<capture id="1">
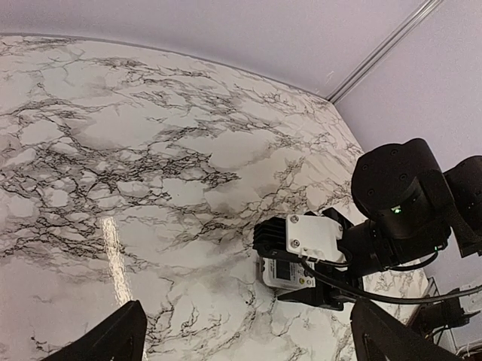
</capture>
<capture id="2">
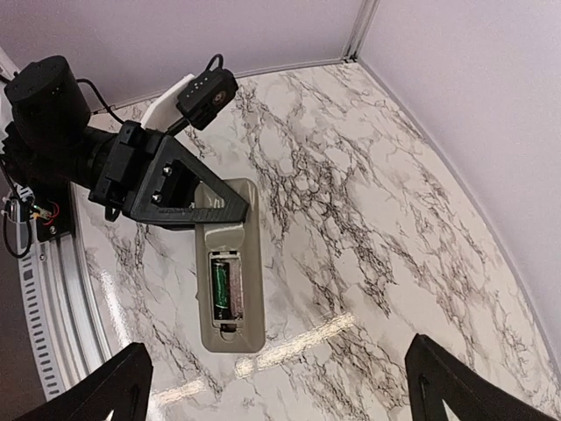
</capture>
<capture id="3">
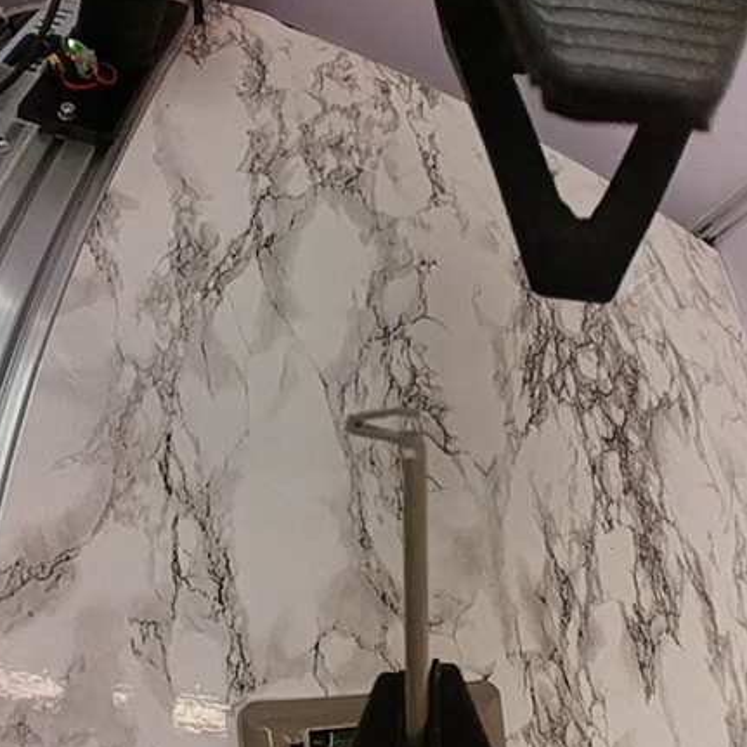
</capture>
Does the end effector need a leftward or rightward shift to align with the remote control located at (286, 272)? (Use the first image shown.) right
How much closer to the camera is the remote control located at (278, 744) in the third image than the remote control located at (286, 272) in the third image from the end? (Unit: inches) 3.9
